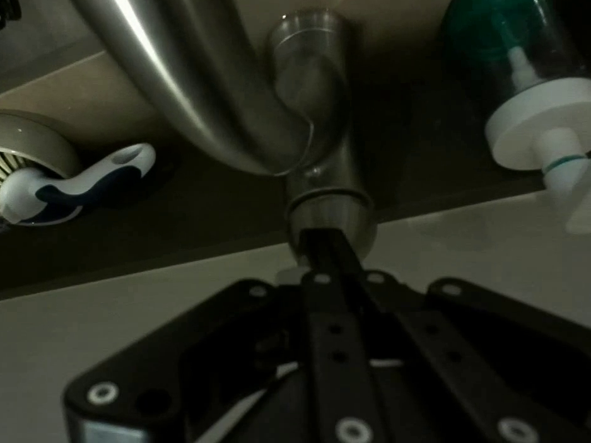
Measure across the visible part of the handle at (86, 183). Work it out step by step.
Actual size ≈ 10.4 cm
Edges: (41, 200), (155, 158)
Size in pixels = √((155 − 41)² + (200 − 158)²) = 121 px
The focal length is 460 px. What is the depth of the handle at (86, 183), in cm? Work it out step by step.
Distance from the camera = focal length × actual size ÷ size in pixels = 460 × 10.4 ÷ 121 = 39.5 cm
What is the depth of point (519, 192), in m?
0.316
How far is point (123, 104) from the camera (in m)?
0.380
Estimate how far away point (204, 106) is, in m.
0.122
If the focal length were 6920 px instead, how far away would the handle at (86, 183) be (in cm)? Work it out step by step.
Distance from the camera = focal length × actual size ÷ size in pixels = 6920 × 10.4 ÷ 121 = 594.8 cm
